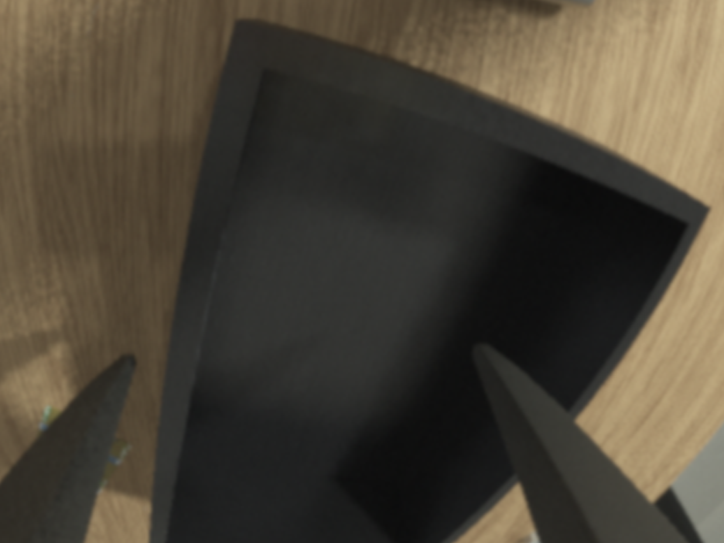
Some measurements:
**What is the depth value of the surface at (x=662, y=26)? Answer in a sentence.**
In this image, the depth of the surface at (x=662, y=26) is roughly 0.146 m.

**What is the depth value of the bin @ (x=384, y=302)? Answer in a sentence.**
In this image, the depth of the bin @ (x=384, y=302) is roughly 0.190 m.

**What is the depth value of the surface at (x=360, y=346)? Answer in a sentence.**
In this image, the depth of the surface at (x=360, y=346) is roughly 0.201 m.

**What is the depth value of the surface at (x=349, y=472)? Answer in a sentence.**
In this image, the depth of the surface at (x=349, y=472) is roughly 0.256 m.

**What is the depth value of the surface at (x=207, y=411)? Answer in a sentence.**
In this image, the depth of the surface at (x=207, y=411) is roughly 0.212 m.

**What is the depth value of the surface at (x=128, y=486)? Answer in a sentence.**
In this image, the depth of the surface at (x=128, y=486) is roughly 0.251 m.

